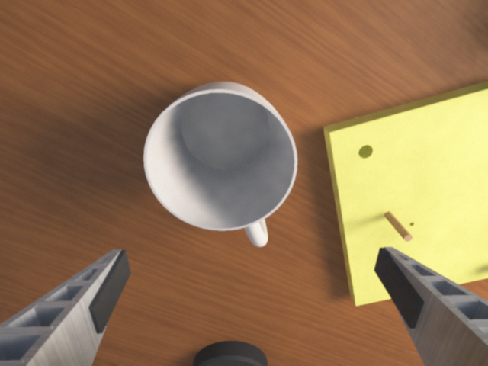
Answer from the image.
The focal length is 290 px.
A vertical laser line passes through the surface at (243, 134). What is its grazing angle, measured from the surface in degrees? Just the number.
90
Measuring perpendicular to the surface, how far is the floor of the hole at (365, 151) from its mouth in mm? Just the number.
9
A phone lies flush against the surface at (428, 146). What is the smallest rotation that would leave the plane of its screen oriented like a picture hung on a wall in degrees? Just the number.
90
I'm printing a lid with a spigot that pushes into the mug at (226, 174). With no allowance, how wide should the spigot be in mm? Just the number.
74
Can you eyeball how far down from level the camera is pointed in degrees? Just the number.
63
